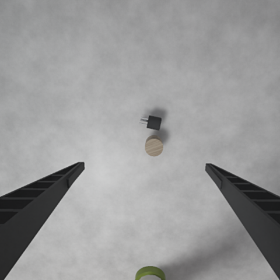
<question>Judging from the image, how far is pixel (222,18) from pixel (170,154) in cm?</question>
<answer>30.6cm.</answer>
<question>Judging from the image, how far is pixel (152,74) from the cylinder at (153,146) in cm?</question>
<answer>15.7cm.</answer>
<question>Judging from the image, how far is the plug at (152,122) from pixel (159,92) in cm?</question>
<answer>7.5cm.</answer>
